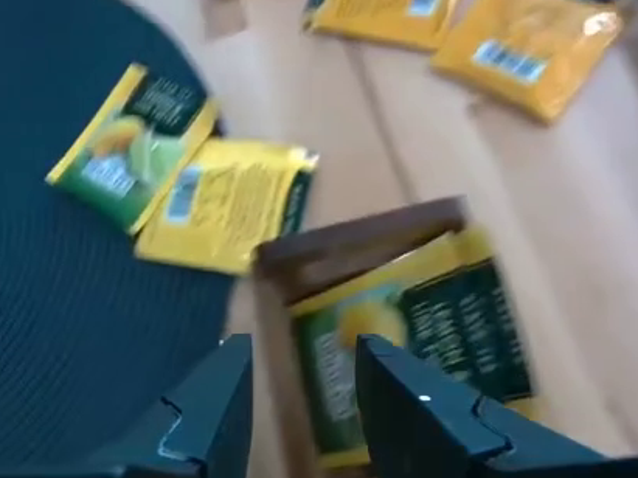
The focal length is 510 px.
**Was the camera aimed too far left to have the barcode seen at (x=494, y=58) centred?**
yes

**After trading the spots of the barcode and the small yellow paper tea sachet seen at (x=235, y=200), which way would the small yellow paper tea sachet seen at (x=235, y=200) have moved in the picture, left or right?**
right

